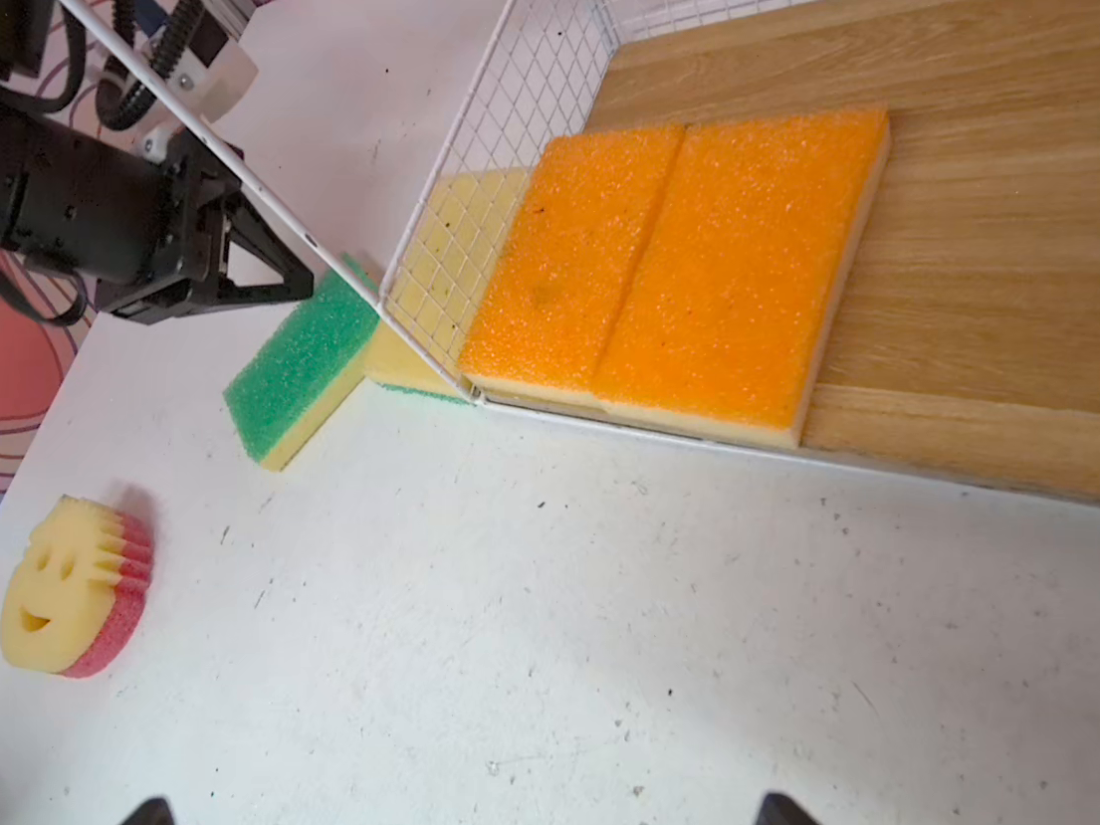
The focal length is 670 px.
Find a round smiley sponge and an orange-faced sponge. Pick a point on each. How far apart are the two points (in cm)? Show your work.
Round smiley sponge: at (77, 592), depth ≈ 39.4 cm
Orange-faced sponge: at (721, 331), depth ≈ 23.1 cm
Gap across the image ≈ 33.5 cm
Depth gap = 39.4 - 23.1 = 16.3 cm
Total distance = √(gap across the image² + depth gap²) = √(33.5² + 16.3²) = 37.3 cm
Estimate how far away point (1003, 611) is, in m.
0.187
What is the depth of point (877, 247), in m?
0.232
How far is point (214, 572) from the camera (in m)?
0.389
